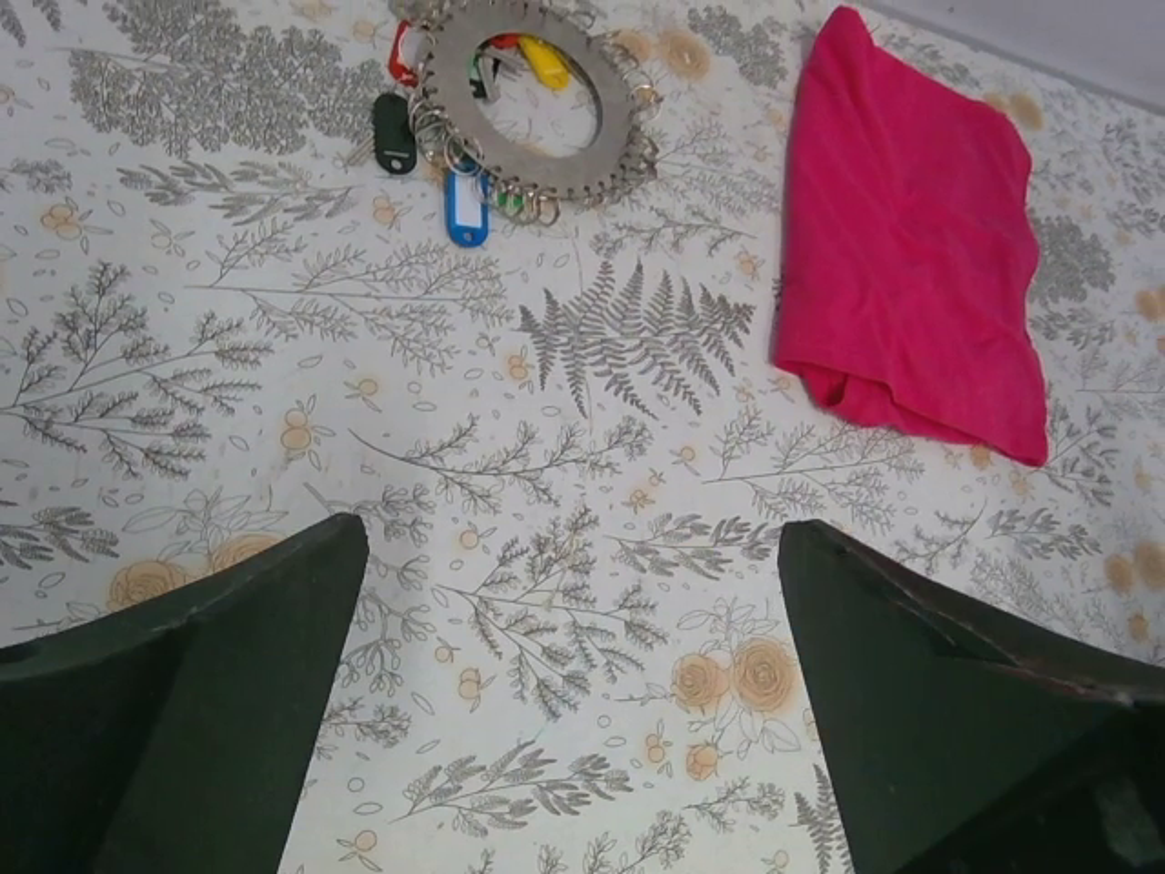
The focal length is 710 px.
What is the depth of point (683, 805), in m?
0.348
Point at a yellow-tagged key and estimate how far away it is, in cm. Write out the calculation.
Position in the image: (548, 64)
Endpoints: (531, 36), (560, 87)
Apparent span = sqrt((560 - 531)**2 + (87 - 36)**2) = 59 px
Physical span ~ 3.6 cm
Depth = focal length * physical span / apparent span = 710 * 3.6 / 59 = 43.3 cm
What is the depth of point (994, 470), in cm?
49.1
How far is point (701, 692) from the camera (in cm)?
36.8
